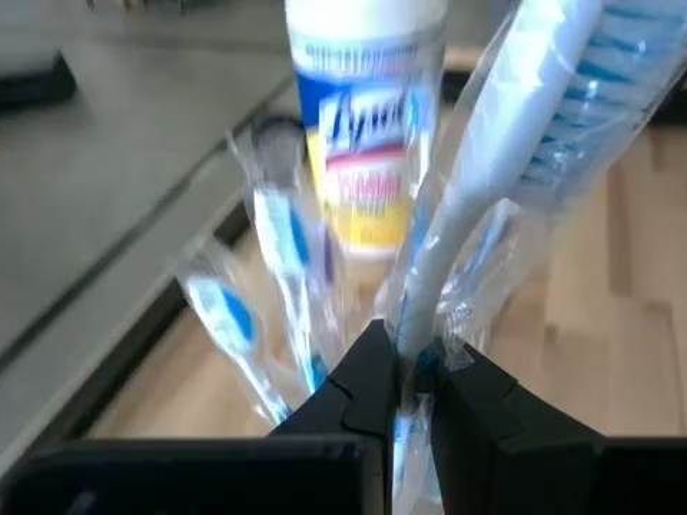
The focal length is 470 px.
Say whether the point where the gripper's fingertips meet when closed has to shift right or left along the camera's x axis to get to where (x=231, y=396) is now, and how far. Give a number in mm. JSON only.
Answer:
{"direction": "left", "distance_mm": 101}

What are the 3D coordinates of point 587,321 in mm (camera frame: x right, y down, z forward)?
(191, 50, 353)

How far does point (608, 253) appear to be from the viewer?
39.9 centimetres

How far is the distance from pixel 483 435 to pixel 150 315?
1.296 ft

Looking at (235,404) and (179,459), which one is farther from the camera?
(235,404)

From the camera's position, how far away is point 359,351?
0.089m

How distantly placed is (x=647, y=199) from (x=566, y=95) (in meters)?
0.466

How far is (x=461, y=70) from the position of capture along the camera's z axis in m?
0.654

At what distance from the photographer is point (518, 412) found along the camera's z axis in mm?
63

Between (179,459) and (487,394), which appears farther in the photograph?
(487,394)

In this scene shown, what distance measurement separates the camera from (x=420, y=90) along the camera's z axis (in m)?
0.306

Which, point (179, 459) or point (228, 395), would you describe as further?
point (228, 395)

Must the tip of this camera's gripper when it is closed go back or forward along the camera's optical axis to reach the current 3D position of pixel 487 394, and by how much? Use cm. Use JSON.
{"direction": "back", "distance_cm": 3.9}

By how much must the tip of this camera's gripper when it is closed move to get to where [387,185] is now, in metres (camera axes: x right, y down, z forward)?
(0.018, -0.074, 0.238)

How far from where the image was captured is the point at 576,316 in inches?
14.03

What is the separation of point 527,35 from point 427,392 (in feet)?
0.209

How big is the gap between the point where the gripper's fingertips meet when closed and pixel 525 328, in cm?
28.0

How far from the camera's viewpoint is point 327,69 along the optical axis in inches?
11.52

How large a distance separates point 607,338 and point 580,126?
0.325 meters

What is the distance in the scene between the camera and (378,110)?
1.003 feet

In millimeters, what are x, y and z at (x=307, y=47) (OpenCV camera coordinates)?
(-23, -131, 292)

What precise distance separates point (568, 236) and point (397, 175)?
0.628ft

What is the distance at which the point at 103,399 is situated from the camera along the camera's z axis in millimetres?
358

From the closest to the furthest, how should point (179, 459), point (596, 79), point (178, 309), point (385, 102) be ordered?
1. point (179, 459)
2. point (596, 79)
3. point (385, 102)
4. point (178, 309)

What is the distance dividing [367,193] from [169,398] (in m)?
0.218

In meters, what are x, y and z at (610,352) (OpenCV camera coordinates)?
(0.198, 0.070, 0.331)

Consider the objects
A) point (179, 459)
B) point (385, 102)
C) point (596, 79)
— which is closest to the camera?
point (179, 459)
